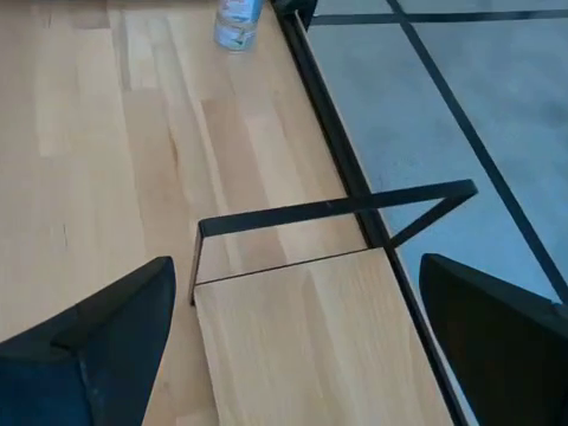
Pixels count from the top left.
Q: Based on this photo, what's the distance between the surface at [482, 117] and the surface at [144, 30]? In cm, please.
A: 192.8 centimeters
Q: Could you figure out which of the surface at [468, 166] and the surface at [250, 37] is farther away?
A: the surface at [468, 166]
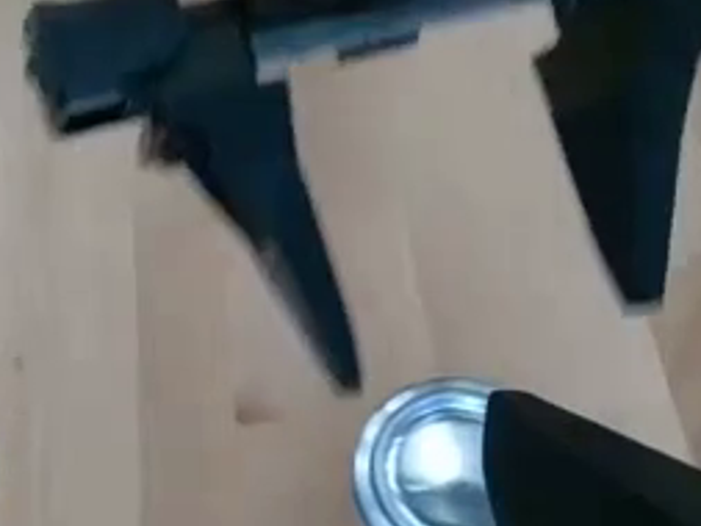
Q: Based on this photo, what's the distance between the surface at [544, 427] and the surface at [95, 283]? In cm, please.
A: 39.4 centimeters
Q: Could you figure out which of the surface at [544, 427] and the surface at [95, 283] is farther away?
A: the surface at [95, 283]
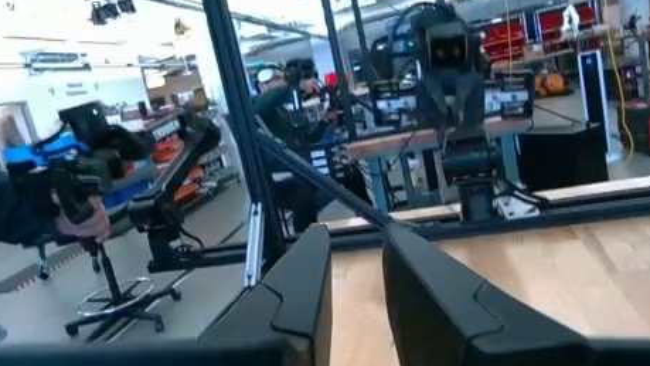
Q: Based on this photo, what's the distance between the surface at [646, 139] and the surface at [647, 88]? In cm, please.
A: 134.1 centimeters
Q: Could you figure out which of the surface at [646, 139] and the surface at [647, 88] is farther away?
A: the surface at [647, 88]
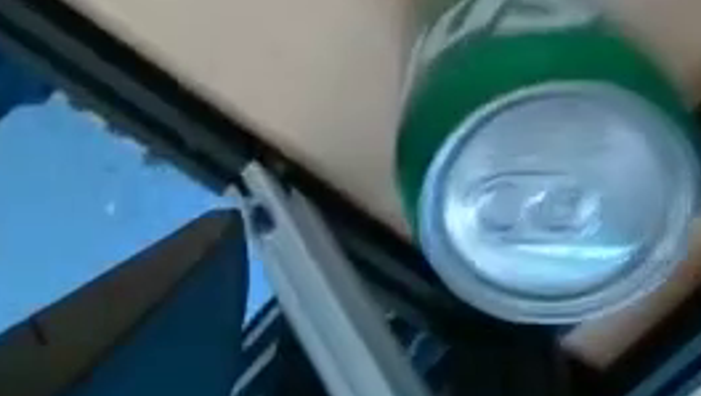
Q: Based on this photo, what's the distance between the surface at [75, 368] and the surface at [646, 160]? In cm, please.
A: 12.6 centimeters
Q: Could you figure out which of the surface at [646, 160] and the surface at [357, 200] is farther away?
A: the surface at [357, 200]
